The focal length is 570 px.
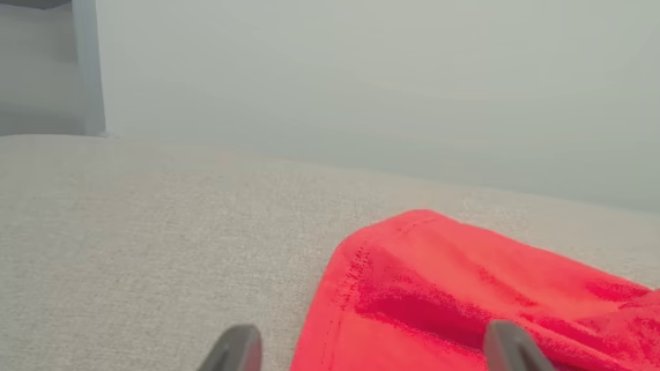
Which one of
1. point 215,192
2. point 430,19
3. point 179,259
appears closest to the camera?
point 179,259

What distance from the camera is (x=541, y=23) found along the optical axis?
2.216 feet

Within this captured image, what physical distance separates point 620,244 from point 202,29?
51.8 cm

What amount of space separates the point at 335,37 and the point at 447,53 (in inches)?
5.24

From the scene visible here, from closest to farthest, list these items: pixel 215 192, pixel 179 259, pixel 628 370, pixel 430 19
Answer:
pixel 628 370 < pixel 179 259 < pixel 215 192 < pixel 430 19

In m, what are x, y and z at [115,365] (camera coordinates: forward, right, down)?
(0.241, -0.090, 0.076)

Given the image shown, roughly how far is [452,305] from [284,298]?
8.4 centimetres

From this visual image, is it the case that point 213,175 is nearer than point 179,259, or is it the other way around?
point 179,259

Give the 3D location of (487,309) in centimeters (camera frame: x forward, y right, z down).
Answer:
(26.5, 7.4, 5.9)

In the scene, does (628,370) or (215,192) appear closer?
(628,370)

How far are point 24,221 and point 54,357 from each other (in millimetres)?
126

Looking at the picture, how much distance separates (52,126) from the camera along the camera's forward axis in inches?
59.93

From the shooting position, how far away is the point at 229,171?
1.445 ft

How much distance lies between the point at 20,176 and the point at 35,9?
2.225 m

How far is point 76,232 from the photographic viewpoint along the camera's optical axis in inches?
13.16

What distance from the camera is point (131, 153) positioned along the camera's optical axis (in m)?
0.454

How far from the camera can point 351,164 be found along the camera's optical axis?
760 millimetres

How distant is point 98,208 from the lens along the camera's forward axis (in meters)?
0.363

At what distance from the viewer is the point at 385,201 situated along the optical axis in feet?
1.368

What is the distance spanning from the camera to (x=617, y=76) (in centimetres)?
69.5

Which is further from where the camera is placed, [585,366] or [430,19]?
[430,19]

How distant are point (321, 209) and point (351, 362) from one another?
0.155 meters

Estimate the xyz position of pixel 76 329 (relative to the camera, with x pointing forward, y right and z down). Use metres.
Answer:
(0.259, -0.113, 0.065)
